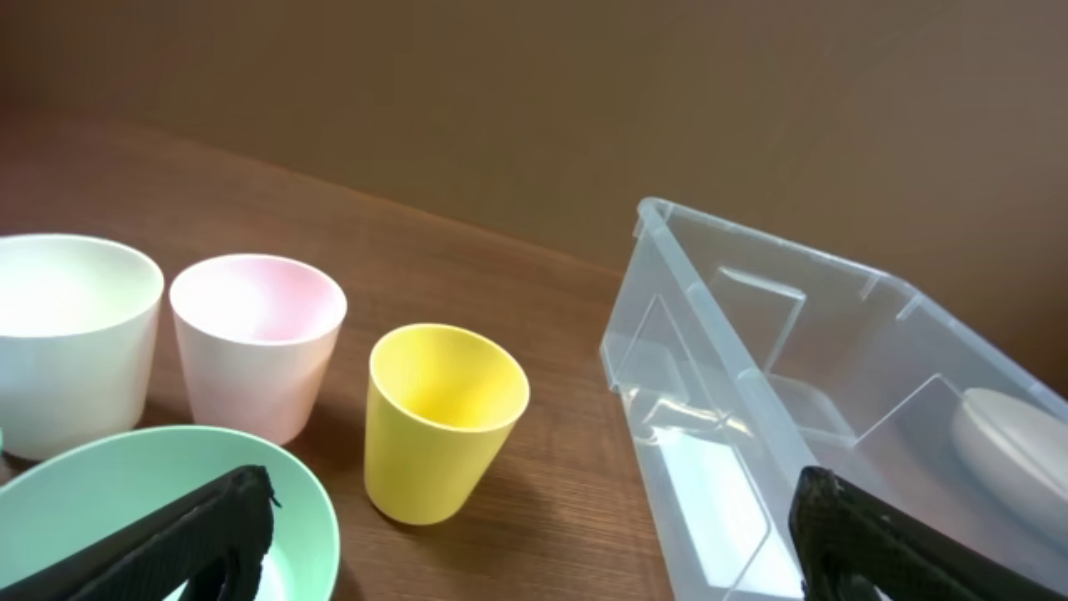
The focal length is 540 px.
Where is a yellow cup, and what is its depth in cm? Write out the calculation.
Position in the image: (446, 386)
Endpoints: (440, 522), (452, 328)
Size in the image = sqrt((452 - 440)^2 + (522 - 328)^2) = 194 px
Physical size ≈ 9.8 cm
Distance from the camera = focal length * physical size / size in the image = 540 * 9.8 / 194 = 27.3 cm
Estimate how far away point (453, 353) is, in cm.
29.3
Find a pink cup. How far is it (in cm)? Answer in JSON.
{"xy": [257, 303], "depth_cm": 29.3}
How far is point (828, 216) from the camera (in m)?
0.619
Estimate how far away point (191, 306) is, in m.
0.257
